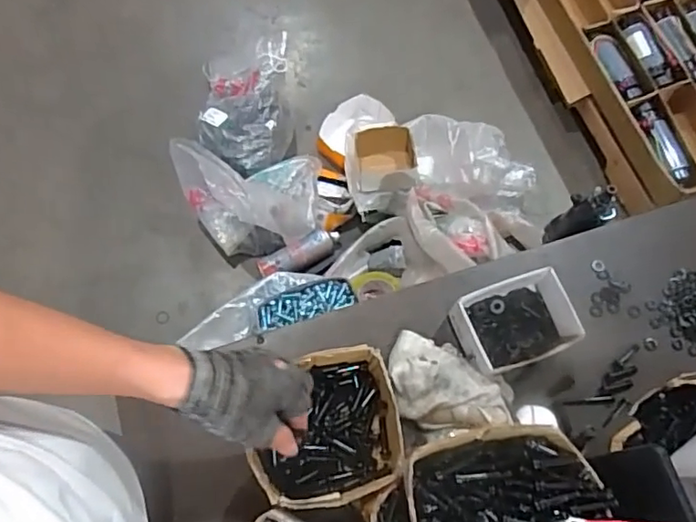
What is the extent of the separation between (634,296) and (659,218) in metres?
0.118

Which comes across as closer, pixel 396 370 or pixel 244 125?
pixel 396 370

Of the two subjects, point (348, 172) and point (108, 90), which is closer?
point (348, 172)

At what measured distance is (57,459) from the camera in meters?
0.425

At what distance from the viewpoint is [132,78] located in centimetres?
157.6

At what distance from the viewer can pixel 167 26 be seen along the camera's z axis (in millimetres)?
1598

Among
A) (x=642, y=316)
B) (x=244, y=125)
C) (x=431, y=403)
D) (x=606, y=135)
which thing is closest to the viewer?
(x=431, y=403)

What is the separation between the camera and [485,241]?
890 mm

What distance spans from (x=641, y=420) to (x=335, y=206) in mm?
920

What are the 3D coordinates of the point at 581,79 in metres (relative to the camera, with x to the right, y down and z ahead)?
(0.597, -0.463, 1.457)

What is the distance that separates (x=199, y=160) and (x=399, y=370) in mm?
797

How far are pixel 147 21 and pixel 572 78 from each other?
117.6cm

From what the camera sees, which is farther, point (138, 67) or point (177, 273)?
point (138, 67)

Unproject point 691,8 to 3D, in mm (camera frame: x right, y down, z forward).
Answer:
(877, -643, 1451)

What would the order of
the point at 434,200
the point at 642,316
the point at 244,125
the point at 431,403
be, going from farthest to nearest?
the point at 244,125, the point at 434,200, the point at 642,316, the point at 431,403

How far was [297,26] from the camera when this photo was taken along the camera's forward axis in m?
1.661

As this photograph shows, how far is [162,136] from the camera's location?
1.575 meters

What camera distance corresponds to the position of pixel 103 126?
1.604 metres

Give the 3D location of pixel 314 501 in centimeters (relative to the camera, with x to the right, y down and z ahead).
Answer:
(-3.2, 22.6, 53.7)

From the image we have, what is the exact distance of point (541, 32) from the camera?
1.542 meters

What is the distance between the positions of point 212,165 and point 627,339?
903 mm

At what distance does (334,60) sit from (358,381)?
1239 millimetres

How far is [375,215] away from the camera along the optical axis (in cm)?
137.4
